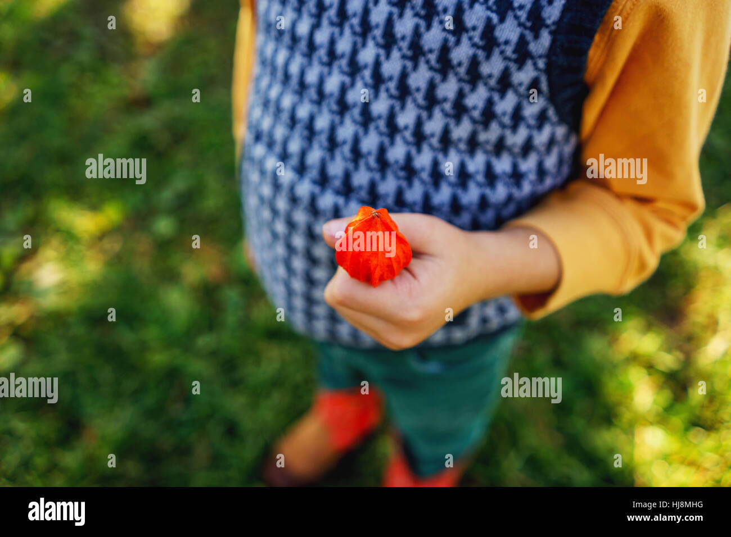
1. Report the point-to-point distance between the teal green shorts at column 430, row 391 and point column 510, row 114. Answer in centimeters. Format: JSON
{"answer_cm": 25.8}
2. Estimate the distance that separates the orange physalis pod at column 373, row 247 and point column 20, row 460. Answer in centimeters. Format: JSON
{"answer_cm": 69.1}
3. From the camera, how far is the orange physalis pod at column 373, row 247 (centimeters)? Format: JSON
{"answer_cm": 31.9}
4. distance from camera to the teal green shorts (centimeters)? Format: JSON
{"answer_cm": 53.7}
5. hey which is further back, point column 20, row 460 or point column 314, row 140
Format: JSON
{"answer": "point column 20, row 460"}
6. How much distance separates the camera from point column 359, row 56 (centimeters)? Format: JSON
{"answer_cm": 37.2}
